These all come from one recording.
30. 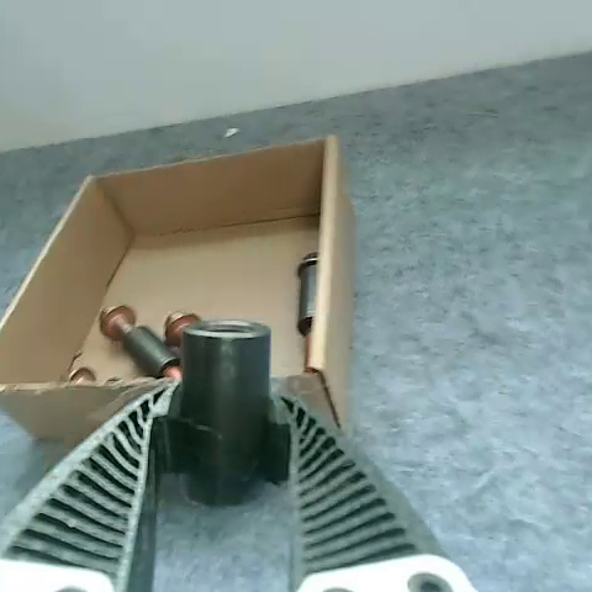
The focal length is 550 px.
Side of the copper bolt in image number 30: left.
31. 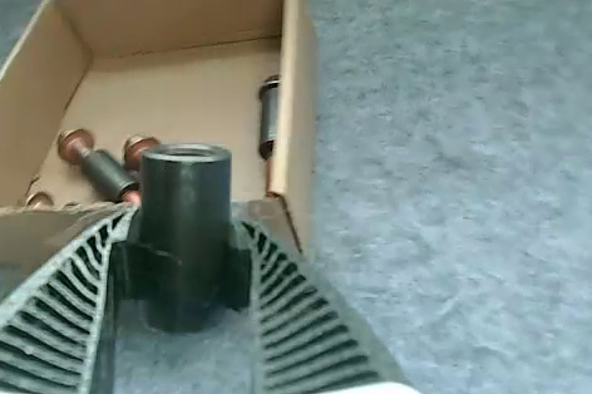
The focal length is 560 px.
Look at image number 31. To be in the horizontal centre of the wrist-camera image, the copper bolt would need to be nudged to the right.
